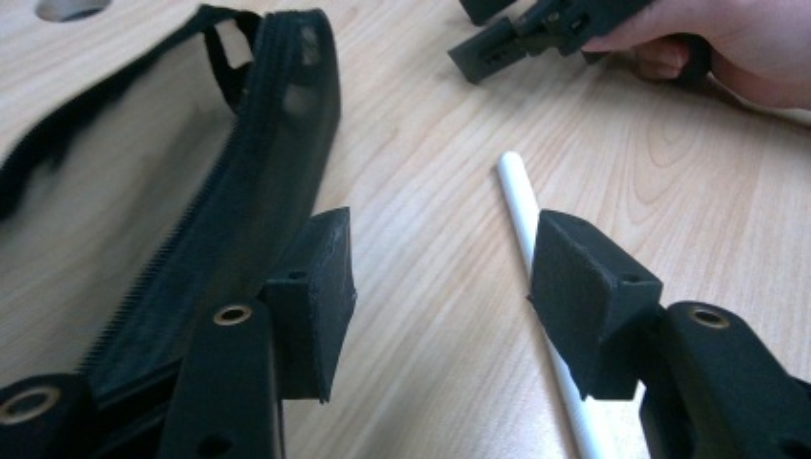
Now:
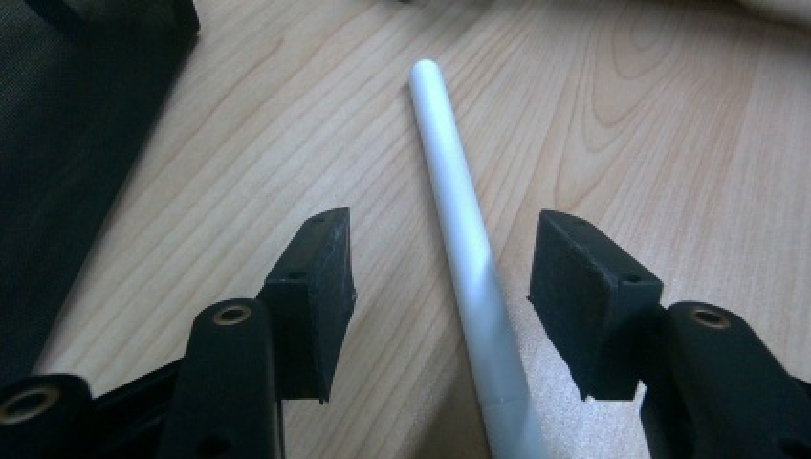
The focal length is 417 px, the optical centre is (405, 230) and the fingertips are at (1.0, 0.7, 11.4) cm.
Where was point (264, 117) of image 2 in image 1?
[392, 189]
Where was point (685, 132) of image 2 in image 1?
[706, 211]
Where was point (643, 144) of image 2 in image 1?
[674, 219]
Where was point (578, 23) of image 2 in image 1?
[621, 120]
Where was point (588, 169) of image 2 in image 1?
[632, 237]
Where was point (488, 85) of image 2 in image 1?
[554, 169]
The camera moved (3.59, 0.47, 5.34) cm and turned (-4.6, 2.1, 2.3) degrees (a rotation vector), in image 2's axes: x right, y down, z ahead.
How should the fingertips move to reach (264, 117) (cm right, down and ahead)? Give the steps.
Match in image 1: (392, 189)
Lens distortion: small
Without the rotation = (392, 189) rotated by (4.6, -2.1, -2.3) degrees = (374, 156)
Disparity in x = 374 − 264 = 110 px
Pixels from centre = 374 − 405 = -31 px
Depth = (focal length × move right − pixels from centre × move ahead) ÷ disparity = (417 × 3.59 − (-31) × 5.34) ÷ 110 = (1497.03 − (-165.54)) ÷ 110 = 1662.57 ÷ 110 = 15.1 cm
Right of the camera = (x − centre x) × depth ÷ focal length = (264 − 405) × 15.1 ÷ 417 = -5.1 cm
Down from the camera = (y − centre y) × depth ÷ focal length = (117 − 230) × 15.1 ÷ 417 = -4.1 cm
Offset = (right, down, depth) − fingertips = (-5.1, -4.1, 15.1) − (1.0, 0.7, 11.4) = (-6.1, -4.8, 3.7) cm
Between the fingers? no
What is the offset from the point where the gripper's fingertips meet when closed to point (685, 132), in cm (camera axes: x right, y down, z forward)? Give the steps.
Match in image 1: (706, 211)
Lens distortion: small
Without the rotation = (706, 211) rotated by (4.6, -2.1, -2.3) degrees = (684, 167)
Disparity in y = 167 − 132 = 35 px
Pixels from centre = 167 − 230 = -63 px
Depth = (focal length × move down − pixels from centre × move ahead) ÷ disparity = (417 × 0.47 − (-63) × 5.34) ÷ 35 = (195.99 − (-336.42)) ÷ 35 = 532.41 ÷ 35 = 15.2 cm
Right of the camera = (x − centre x) × depth ÷ focal length = (685 − 405) × 15.2 ÷ 417 = 10.2 cm
Down from the camera = (y − centre y) × depth ÷ focal length = (132 − 230) × 15.2 ÷ 417 = -3.6 cm
Offset = (right, down, depth) − fingertips = (10.2, -3.6, 15.2) − (1.0, 0.7, 11.4) = (9.2, -4.3, 3.8) cm
Between the fingers? no
